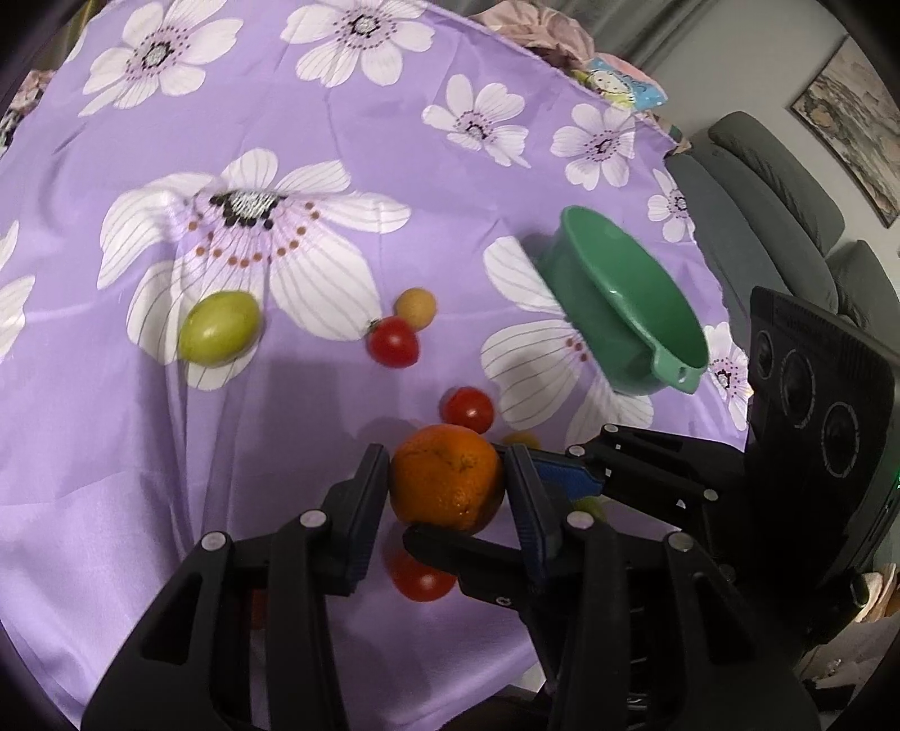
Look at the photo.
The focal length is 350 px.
estimated width of the red tomato at (392, 343)	0.028 m.
the small orange at (445, 470) z distance from camera	0.107 m.
farther from camera (the red tomato at (392, 343) vs the green bowl at (642, 336))	The green bowl.
